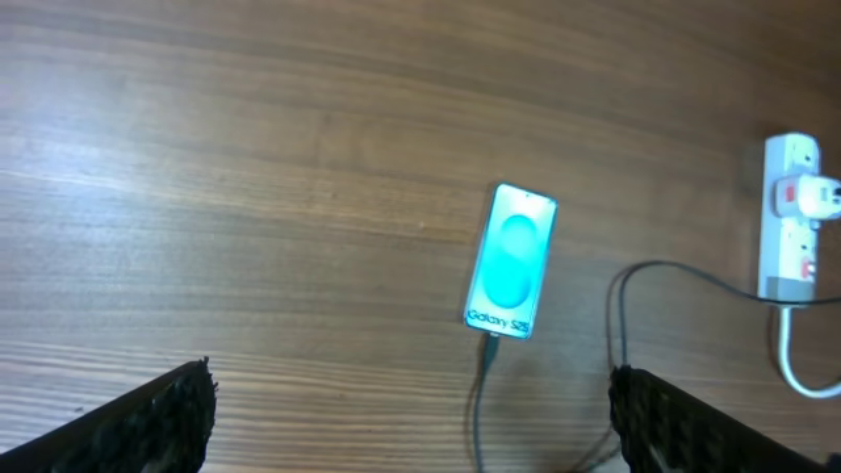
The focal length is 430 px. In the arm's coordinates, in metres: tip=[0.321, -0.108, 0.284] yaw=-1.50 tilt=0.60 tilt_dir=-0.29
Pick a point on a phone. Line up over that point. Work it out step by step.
Phone: pixel (501, 308)
Spot straight below the gripper: (340, 304)
Error right in the picture ≈ 0.154 m
Error up in the picture ≈ -0.003 m
Picture right, in the arm's axes = (cos(yaw), sin(yaw)) = (cos(-1.50), sin(-1.50)) = (0.071, -0.997)
Picture up, in the arm's axes = (-sin(yaw), cos(yaw)) = (0.997, 0.071)
Move = error right · picture right + error up · picture up = 0.154 · (0.071, -0.997) + (-0.003) · (0.997, 0.071) = (0.008, -0.154) m
New position = tip + move = (0.321, -0.108) + (0.008, -0.154) = (0.329, -0.262) m
Length of the move = √(0.008² + (-0.154)²) = 0.154 m
Lined up before the move (within 0.02 m)? 0.154 ≥ 0.02, so no
